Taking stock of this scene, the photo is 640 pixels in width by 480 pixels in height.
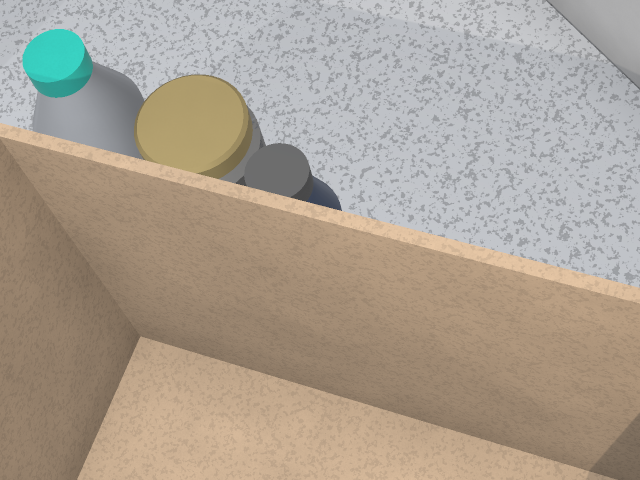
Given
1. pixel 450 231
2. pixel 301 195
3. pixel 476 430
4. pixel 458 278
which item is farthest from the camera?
pixel 450 231

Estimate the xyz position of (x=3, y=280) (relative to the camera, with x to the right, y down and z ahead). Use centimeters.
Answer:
(-13.7, 1.8, 54.5)

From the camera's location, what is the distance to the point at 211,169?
23.11 inches

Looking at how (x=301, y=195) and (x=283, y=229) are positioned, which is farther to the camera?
(x=301, y=195)

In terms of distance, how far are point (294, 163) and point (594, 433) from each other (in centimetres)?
18.6

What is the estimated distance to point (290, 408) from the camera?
0.672m

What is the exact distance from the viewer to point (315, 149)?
2.447 feet

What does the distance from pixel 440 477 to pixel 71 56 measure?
0.916 feet

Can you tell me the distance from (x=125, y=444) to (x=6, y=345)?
0.444ft

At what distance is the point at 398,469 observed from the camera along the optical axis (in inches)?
25.56

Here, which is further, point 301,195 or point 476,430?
point 476,430

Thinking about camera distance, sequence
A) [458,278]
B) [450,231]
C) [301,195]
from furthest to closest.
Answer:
[450,231] → [301,195] → [458,278]

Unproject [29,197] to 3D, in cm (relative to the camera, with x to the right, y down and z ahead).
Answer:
(-12.7, -1.9, 54.9)

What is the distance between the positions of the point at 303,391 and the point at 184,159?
0.158 metres

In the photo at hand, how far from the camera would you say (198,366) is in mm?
691

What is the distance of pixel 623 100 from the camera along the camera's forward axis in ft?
2.399

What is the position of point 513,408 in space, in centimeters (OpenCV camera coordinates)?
(9.1, 7.9, 58.9)

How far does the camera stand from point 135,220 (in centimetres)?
54.3

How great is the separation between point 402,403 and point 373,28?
25.4cm

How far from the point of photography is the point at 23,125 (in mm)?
784

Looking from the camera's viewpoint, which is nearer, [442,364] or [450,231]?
[442,364]

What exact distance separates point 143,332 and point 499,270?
291mm

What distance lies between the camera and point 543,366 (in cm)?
52.8
